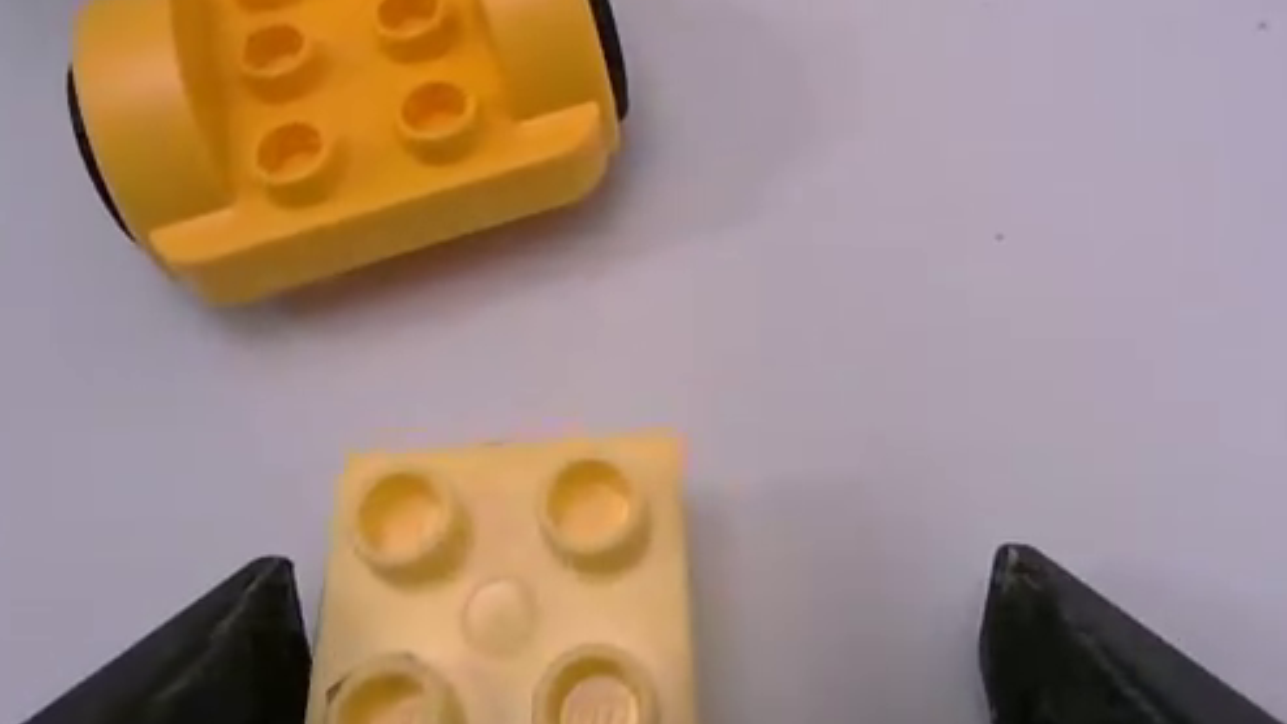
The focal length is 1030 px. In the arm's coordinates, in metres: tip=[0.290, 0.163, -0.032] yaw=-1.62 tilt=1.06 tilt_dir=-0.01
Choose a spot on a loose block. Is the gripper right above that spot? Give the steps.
Loose block: at (498, 615)
Spot straight below the gripper: (646, 610)
Gap right in the picture ≈ -0.011 m
Gap up in the picture ≈ -0.004 m
Picture right, in the arm's axes = (cos(yaw), sin(yaw)) = (cos(-1.62), sin(-1.62)) = (-0.049, -0.999)
Picture up, in the arm's axes = (-sin(yaw), cos(yaw)) = (0.999, -0.049)
Move = gap right * picture right + gap up * picture up = -0.011 * (-0.049, -0.999) + (-0.004) * (0.999, -0.049) = (-0.003, 0.011) m
New position = tip + move = (0.290, 0.163) + (-0.003, 0.011) = (0.287, 0.174) m
Distance to move = sqrt((-0.003)^2 + 0.011^2) = 0.011 m
Lined up (within 0.02 m)? 0.011 < 0.02, so yes
